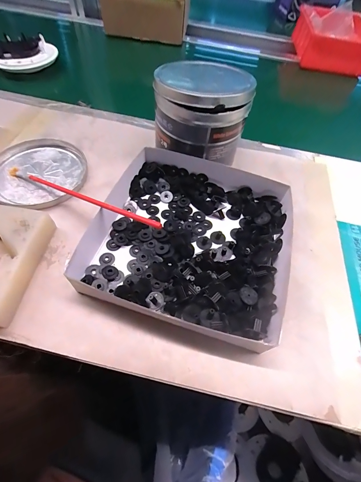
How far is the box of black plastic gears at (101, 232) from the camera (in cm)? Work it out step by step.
Edges: (77, 243), (285, 313)
Real size across the line of sight ≈ 26.4 cm
Size in the image = √((285 - 77)² + (313 - 243)²) = 219 px
Focal length ≈ 240 px
Depth = focal length · real size / size in the image = 240 · 26.4 / 219 = 28.9 cm
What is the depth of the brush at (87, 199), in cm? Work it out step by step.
Edges: (9, 170), (161, 226)
Real size across the line of sight ≈ 19.2 cm
Size in the image = √((161 - 9)² + (226 - 170)²) = 162 px
Depth = focal length · real size / size in the image = 240 · 19.2 / 162 = 28.4 cm
